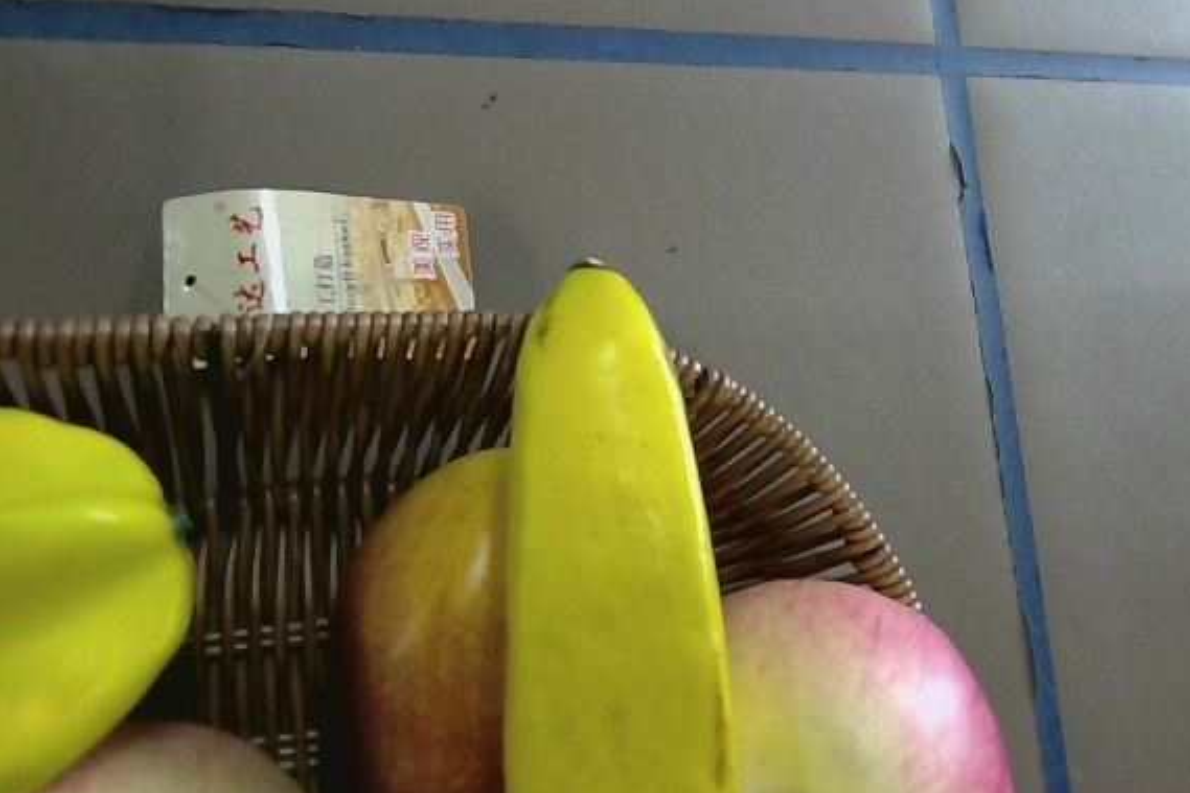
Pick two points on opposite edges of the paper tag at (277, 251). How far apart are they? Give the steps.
Actual size ≈ 7.2 cm
Edges: (164, 253), (467, 248)
Apparent size = √((467 - 164)² + (253 - 248)²) = 303 px
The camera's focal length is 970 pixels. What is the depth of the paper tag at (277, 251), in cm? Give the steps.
Distance from the camera = focal length × actual size / apparent size = 970 × 7.2 / 303 = 23.0 cm
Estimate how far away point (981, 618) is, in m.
0.30
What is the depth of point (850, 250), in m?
0.30
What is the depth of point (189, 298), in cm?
22.3
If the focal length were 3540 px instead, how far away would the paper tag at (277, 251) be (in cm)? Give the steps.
Distance from the camera = focal length × actual size / apparent size = 3540 × 7.2 / 303 = 84.1 cm
